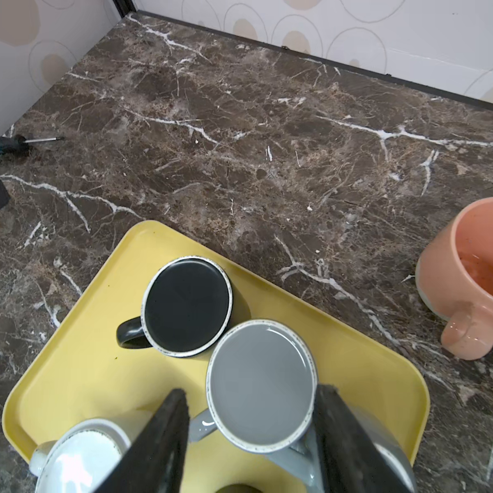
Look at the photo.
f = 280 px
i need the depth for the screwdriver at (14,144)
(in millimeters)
It's roughly 467mm from the lens.

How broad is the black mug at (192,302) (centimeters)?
Somewhere near 7cm.

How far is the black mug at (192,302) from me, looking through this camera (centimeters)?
It's roughly 23cm from the lens.

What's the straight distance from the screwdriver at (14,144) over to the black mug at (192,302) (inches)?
The distance is about 19in.

